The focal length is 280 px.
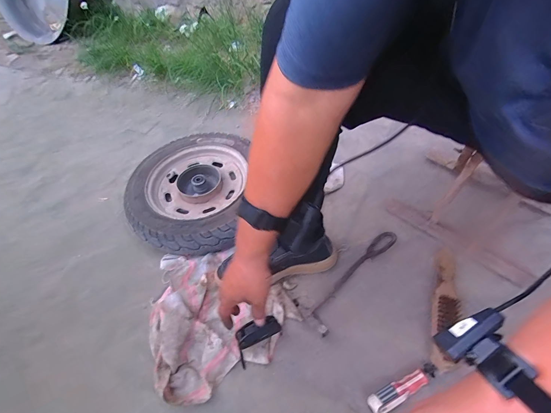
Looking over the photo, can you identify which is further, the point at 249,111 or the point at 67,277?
the point at 249,111

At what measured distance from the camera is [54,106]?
117.3 centimetres

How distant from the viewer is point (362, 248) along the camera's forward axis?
0.663 m

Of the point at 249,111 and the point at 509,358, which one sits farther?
the point at 249,111

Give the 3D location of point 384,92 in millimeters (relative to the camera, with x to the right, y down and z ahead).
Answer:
(162, -170, 421)

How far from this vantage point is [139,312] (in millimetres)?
608

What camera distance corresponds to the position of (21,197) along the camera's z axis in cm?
83.1

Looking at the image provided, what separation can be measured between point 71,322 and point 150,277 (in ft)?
0.577

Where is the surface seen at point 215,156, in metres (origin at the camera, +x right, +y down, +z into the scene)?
(-0.174, -0.145, 0.818)

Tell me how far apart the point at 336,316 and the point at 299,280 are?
0.350 ft

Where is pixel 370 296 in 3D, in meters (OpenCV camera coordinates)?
(0.207, 0.196, 0.610)

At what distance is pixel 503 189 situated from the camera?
1.970ft

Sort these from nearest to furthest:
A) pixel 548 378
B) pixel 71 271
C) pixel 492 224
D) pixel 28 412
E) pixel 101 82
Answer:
pixel 548 378 → pixel 28 412 → pixel 492 224 → pixel 71 271 → pixel 101 82

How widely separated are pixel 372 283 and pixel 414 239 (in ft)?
0.489

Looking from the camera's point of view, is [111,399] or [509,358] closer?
[509,358]

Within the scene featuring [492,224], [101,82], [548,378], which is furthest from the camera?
[101,82]

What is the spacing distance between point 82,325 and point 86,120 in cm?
84.6

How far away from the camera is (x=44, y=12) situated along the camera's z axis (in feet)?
5.443

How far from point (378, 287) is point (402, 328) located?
90mm

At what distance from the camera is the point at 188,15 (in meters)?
1.419

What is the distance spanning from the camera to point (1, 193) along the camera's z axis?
0.856m

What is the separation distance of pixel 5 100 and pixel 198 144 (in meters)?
1.080

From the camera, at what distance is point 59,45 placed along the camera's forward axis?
57.69 inches
